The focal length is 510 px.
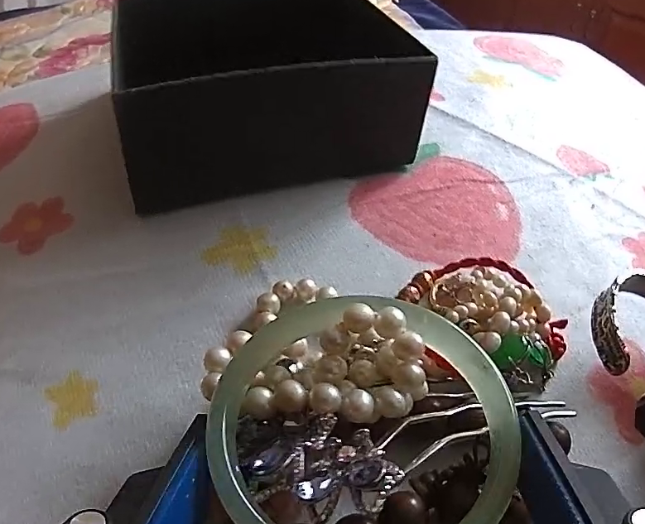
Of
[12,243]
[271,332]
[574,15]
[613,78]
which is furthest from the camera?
[574,15]

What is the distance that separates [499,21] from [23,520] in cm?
186.3

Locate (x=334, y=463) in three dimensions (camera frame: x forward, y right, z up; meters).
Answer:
(0.099, 0.002, -0.041)

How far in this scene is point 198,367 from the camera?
0.507 feet

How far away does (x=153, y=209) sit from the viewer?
7.74 inches

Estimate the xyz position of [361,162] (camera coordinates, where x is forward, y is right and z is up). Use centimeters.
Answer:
(21.9, 1.7, 4.3)

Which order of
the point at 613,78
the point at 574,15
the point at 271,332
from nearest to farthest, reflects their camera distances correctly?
the point at 271,332, the point at 613,78, the point at 574,15

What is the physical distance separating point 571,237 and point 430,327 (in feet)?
0.413

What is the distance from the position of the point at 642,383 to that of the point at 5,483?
0.219m

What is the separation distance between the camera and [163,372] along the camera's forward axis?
152 mm

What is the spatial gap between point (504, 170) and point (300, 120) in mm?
112

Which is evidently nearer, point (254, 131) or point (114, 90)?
point (114, 90)

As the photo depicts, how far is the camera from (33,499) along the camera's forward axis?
118mm

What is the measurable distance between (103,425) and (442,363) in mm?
100

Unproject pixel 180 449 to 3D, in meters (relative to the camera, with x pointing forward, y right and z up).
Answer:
(0.097, -0.030, -0.038)

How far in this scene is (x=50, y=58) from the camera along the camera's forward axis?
926 millimetres

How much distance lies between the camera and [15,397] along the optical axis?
14.0 cm

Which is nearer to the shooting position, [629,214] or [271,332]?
[271,332]

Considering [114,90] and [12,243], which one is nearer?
[114,90]

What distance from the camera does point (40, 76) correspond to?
862mm

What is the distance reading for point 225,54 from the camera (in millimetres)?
274

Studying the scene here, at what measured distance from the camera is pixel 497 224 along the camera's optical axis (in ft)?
0.693

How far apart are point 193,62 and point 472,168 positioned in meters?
0.165
